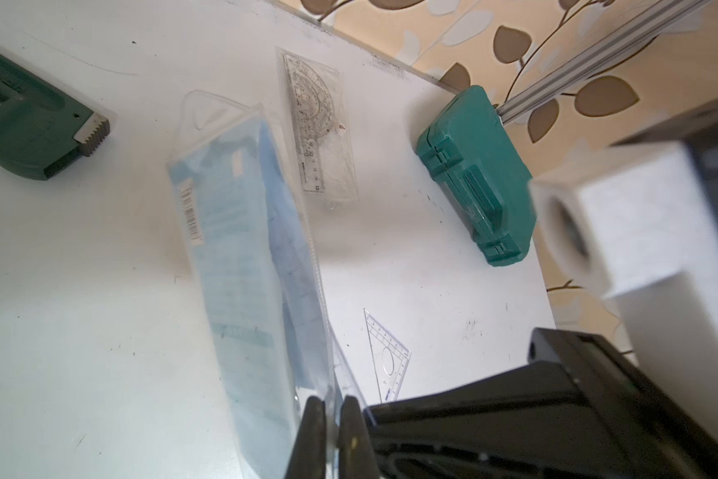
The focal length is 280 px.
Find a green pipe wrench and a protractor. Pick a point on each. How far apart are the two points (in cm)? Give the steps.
Green pipe wrench: pixel (17, 127), depth ≈ 17.6 cm
Protractor: pixel (307, 94), depth ≈ 34.3 cm
Offset in the image plane ≈ 19.8 cm
Depth offset = 34.3 − 17.6 = 16.7 cm
Distance = √(offset in the image plane² + depth offset²) = √(19.8² + 16.7²) = 25.9 cm
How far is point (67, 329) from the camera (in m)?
0.184
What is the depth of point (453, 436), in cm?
9.2
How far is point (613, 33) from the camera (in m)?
0.516
